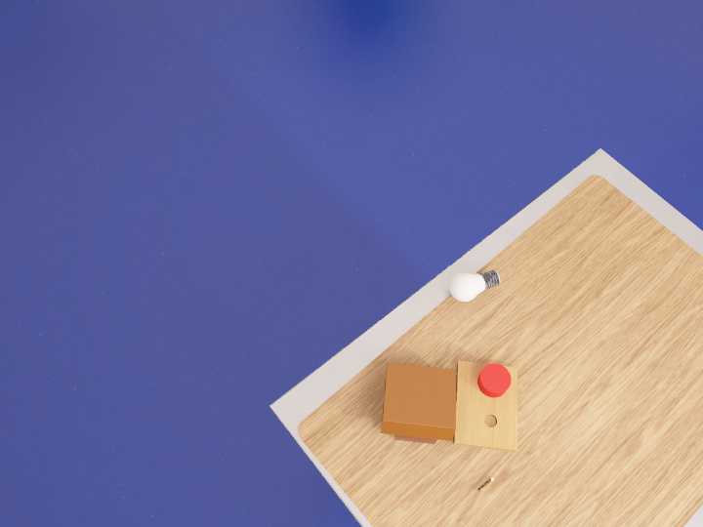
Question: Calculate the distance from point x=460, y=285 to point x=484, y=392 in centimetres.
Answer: 16 centimeters.

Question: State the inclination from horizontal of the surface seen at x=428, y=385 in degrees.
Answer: 16°.

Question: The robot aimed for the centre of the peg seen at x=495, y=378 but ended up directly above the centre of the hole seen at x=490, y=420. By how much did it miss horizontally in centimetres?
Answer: 5 centimeters.

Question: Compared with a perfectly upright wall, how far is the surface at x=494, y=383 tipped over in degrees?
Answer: 90°.

